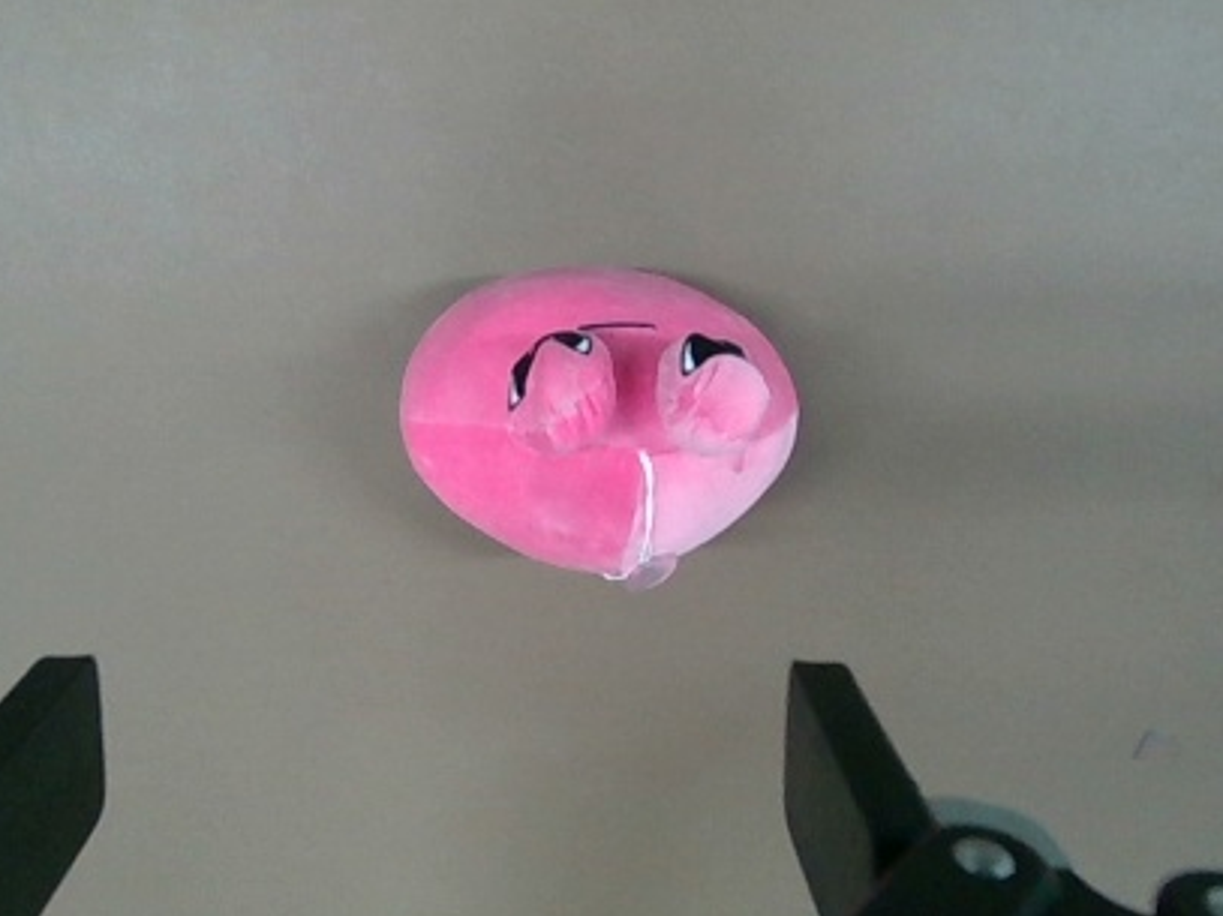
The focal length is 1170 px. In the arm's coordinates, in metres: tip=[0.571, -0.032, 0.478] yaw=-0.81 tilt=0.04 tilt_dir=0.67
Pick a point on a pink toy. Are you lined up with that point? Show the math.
Pink toy: at (599, 415)
Where the gripper would land: (492, 399)
Gap right in the picture ≈ 0.044 m
Gap up in the picture ≈ 0.000 m
Picture right, in the arm's axes = (cos(yaw), sin(yaw)) = (cos(-0.81), sin(-0.81)) = (0.689, -0.724)
Picture up, in the arm's axes = (-sin(yaw), cos(yaw)) = (0.724, 0.689)
Move = gap right × picture right + gap up × picture up = 0.044 × (0.689, -0.724) + 0.000 × (0.724, 0.689) = (0.030, -0.032) m
New position = tip + move = (0.571, -0.032) + (0.030, -0.032) = (0.601, -0.064) m
Length of the move = √(0.030² + (-0.032)²) = 0.044 m
Lined up (within 0.02 m)? 0.044 ≥ 0.02, so no
